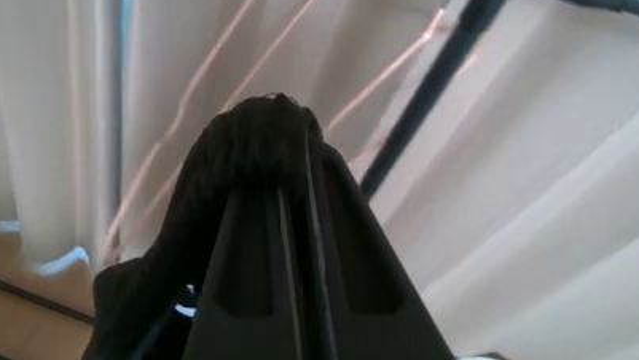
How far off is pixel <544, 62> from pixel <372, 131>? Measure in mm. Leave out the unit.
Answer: 221
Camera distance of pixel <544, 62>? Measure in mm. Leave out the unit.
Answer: 658
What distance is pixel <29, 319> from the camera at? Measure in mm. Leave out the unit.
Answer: 1242
